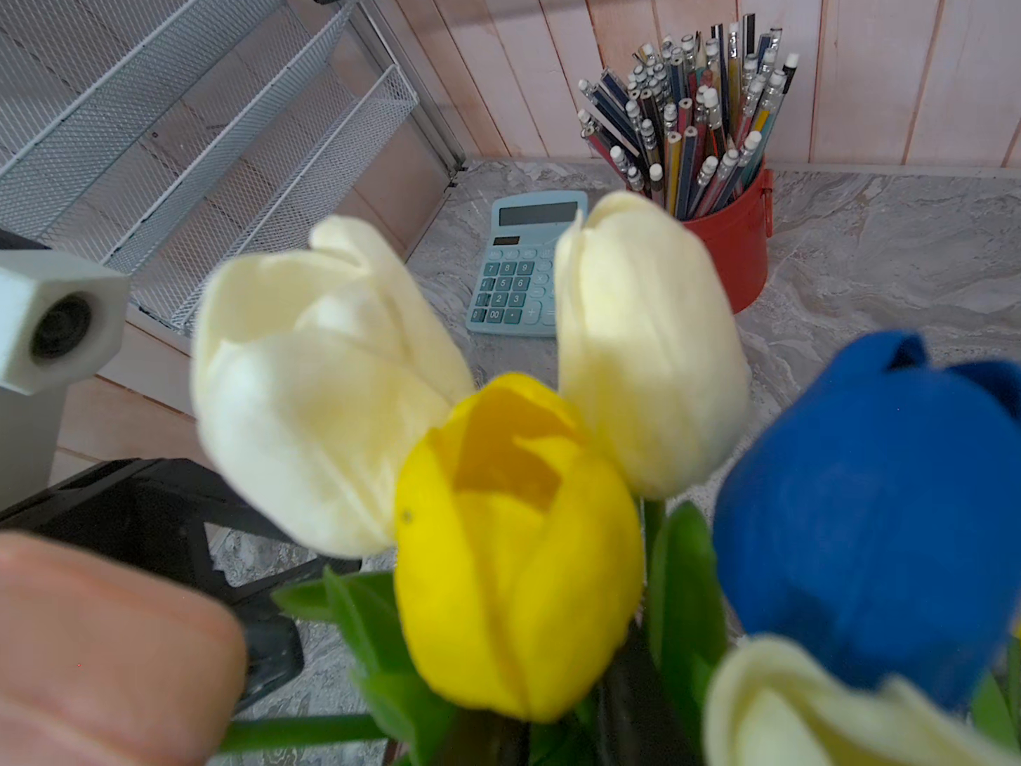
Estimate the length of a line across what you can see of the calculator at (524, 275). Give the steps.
Actual size: about 15.8 cm
Endpoints: (510, 335), (544, 191)
Size in pixels = sqrt((544 - 510)^2 + (335 - 191)^2) = 148 px
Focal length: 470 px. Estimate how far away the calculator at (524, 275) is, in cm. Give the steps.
Depth = focal length * actual size / size in pixels = 470 * 15.8 / 148 = 50.2 cm
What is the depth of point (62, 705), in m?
0.065
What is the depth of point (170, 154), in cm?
43.1
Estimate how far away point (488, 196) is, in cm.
62.6
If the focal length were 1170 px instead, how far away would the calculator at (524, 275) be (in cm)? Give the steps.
Depth = focal length * actual size / size in pixels = 1170 * 15.8 / 148 = 124.9 cm
